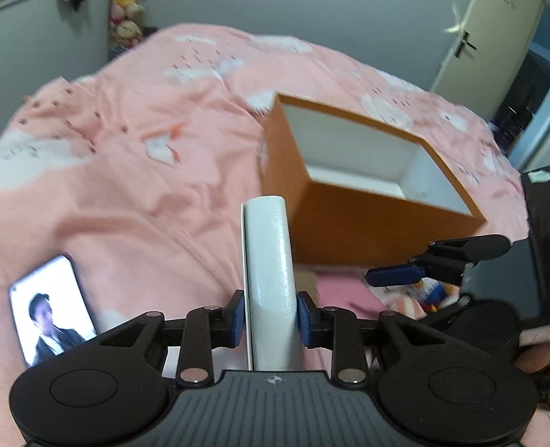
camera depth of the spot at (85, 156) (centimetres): 26.2
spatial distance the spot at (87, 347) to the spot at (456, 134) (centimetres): 94.8
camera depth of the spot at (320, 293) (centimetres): 24.6
